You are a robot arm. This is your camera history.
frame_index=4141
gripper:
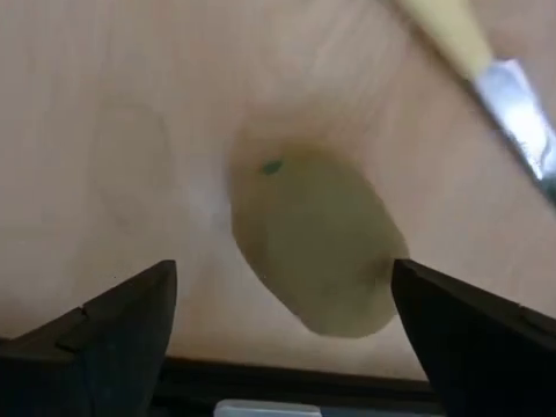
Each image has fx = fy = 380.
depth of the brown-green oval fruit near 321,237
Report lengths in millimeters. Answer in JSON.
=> {"answer_mm": 115}
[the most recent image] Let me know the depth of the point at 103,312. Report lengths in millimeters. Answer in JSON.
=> {"answer_mm": 69}
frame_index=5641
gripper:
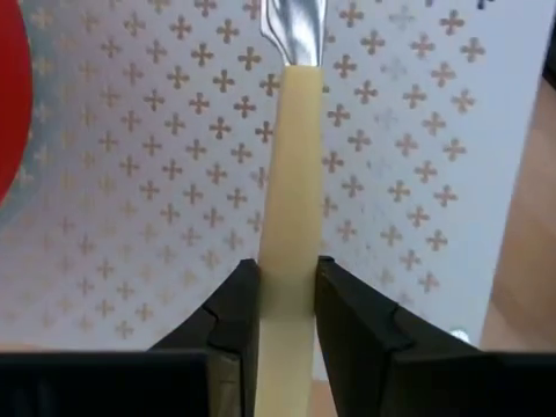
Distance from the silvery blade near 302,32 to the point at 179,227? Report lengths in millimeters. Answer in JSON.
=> {"answer_mm": 75}
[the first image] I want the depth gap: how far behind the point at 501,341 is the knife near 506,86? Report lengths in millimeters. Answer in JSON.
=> {"answer_mm": 74}
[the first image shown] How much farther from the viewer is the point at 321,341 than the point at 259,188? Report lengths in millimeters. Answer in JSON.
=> {"answer_mm": 51}
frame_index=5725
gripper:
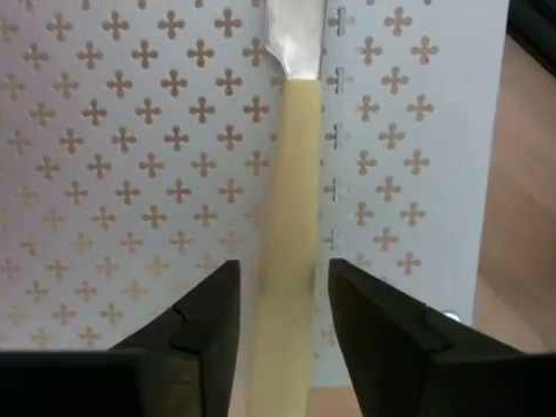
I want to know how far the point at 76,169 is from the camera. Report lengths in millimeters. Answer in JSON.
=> {"answer_mm": 105}
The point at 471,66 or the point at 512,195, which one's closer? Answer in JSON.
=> {"answer": "point at 471,66"}
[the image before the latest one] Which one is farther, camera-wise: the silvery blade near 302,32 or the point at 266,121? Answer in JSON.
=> {"answer": "point at 266,121"}
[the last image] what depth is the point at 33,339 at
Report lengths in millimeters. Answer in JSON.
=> {"answer_mm": 114}
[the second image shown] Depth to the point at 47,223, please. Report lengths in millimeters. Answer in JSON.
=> {"answer_mm": 131}
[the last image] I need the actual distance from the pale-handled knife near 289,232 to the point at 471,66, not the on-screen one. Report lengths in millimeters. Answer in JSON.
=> {"answer_mm": 68}
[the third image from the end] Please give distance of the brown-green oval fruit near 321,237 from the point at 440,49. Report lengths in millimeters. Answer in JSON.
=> {"answer_mm": 79}
